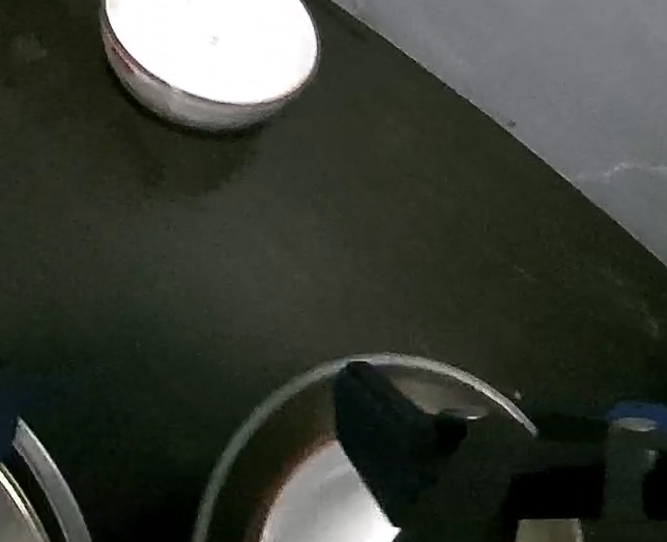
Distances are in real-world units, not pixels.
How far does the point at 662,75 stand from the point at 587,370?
13.8 centimetres

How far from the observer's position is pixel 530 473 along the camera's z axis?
9.1cm

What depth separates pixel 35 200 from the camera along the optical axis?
25.7 cm

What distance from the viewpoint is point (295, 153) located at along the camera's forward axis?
0.318 meters

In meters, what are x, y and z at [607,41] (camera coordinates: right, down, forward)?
(0.131, -0.101, 0.335)

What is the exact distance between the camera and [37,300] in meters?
0.241

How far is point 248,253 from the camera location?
0.286m

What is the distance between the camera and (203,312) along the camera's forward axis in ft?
0.873

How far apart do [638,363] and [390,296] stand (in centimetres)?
13.7

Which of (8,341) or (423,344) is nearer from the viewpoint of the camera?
(8,341)

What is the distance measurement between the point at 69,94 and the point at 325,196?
11.0cm

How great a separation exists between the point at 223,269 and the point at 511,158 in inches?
6.75

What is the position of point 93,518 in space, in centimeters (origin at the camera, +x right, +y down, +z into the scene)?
(-6.9, 7.6, 21.7)

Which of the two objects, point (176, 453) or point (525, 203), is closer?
point (176, 453)

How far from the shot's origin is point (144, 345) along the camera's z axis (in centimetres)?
25.0

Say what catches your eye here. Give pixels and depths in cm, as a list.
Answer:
- white bowl (210,44): 30.6 cm

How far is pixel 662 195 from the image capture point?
37.5 centimetres

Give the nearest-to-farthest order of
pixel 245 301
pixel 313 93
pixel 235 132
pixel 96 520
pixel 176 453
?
pixel 96 520 < pixel 176 453 < pixel 245 301 < pixel 235 132 < pixel 313 93
